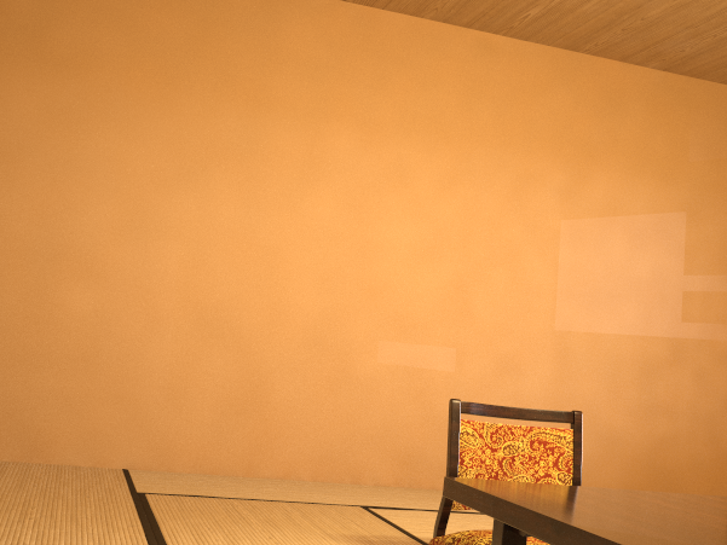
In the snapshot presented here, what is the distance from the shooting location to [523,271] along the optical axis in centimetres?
587

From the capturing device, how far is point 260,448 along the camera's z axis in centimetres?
545

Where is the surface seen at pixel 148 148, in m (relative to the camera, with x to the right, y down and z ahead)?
(-1.05, -0.61, 5.40)

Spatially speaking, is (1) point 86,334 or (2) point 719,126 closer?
(1) point 86,334

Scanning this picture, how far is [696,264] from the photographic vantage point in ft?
20.2

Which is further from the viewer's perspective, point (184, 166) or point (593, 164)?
point (593, 164)

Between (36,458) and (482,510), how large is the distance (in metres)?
3.26

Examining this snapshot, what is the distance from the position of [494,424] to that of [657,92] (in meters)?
3.29

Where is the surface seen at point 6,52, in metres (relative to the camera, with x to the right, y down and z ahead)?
(-1.67, -1.03, 5.26)

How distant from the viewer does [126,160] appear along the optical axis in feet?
17.6

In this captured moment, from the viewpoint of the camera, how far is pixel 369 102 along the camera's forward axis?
224 inches

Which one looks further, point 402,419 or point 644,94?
point 644,94

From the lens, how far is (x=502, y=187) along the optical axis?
5866 mm

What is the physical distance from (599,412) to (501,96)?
6.07ft

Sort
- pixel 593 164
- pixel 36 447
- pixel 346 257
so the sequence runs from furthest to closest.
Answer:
pixel 593 164, pixel 346 257, pixel 36 447

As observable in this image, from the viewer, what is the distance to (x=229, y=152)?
5501mm

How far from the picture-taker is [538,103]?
19.5 ft

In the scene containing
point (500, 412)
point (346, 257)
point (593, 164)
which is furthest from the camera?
point (593, 164)

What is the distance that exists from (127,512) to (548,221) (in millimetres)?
2969

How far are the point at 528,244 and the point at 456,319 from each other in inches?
23.3

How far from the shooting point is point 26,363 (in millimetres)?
5203

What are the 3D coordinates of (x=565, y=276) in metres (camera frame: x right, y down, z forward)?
(1.13, 0.02, 5.94)

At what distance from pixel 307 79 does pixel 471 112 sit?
0.90m
